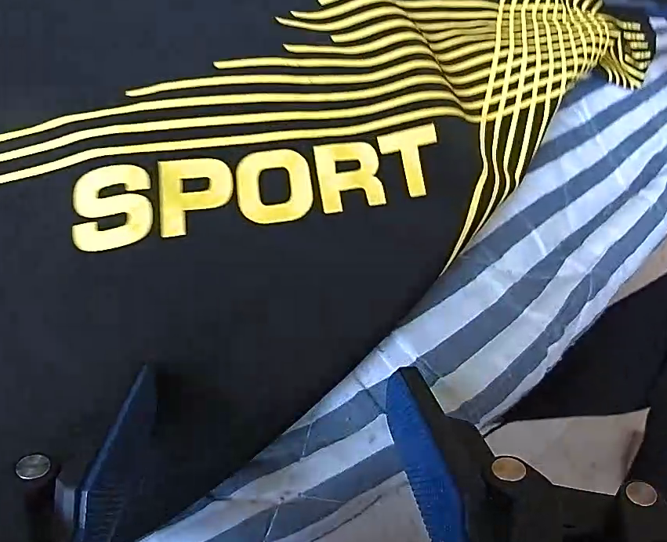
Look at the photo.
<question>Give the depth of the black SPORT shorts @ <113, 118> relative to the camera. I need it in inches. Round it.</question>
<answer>6 in.</answer>
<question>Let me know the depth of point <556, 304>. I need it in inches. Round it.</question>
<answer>7 in.</answer>
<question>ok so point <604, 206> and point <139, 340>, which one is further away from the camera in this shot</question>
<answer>Point <604, 206>.</answer>
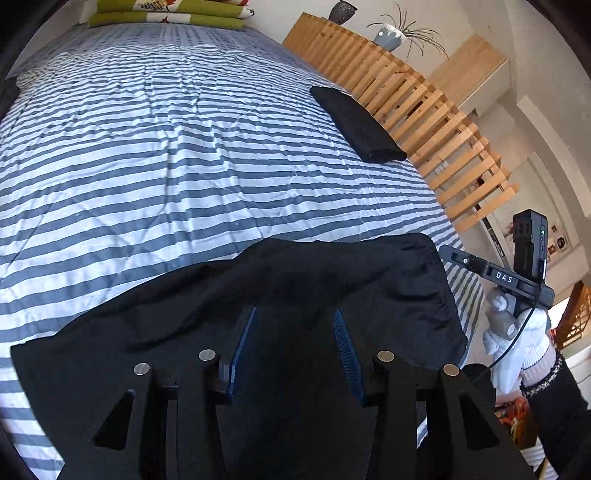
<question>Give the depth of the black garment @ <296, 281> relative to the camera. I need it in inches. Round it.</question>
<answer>7 in.</answer>
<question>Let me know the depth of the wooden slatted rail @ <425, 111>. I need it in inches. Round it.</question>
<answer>22 in.</answer>
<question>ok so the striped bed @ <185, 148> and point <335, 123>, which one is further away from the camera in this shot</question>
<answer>Point <335, 123>.</answer>
